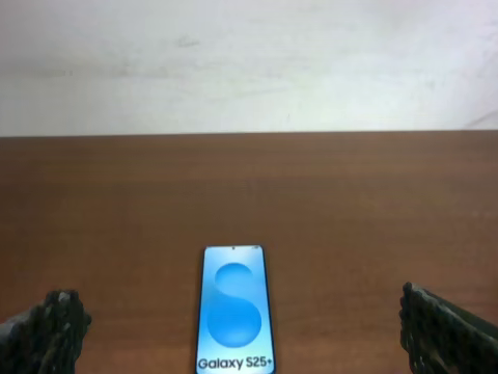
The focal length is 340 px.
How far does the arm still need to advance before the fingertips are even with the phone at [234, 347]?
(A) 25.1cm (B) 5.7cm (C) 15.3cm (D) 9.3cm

(C) 15.3cm

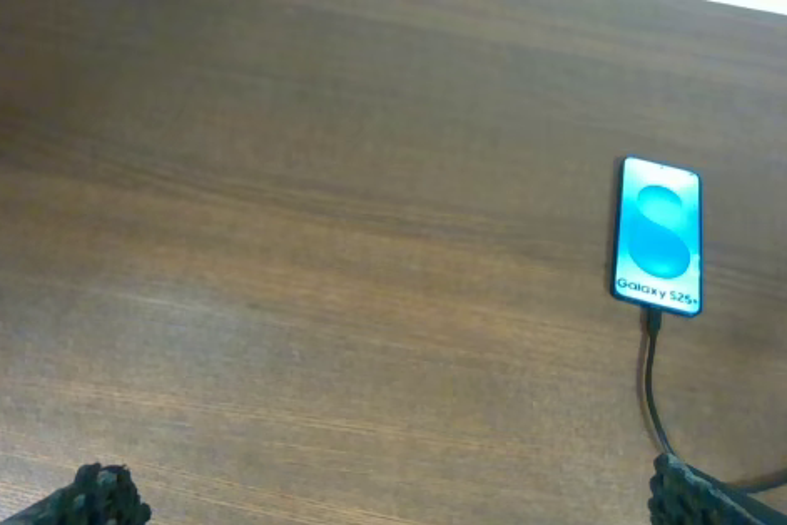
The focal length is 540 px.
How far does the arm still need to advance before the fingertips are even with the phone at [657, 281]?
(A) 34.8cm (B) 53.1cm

(A) 34.8cm

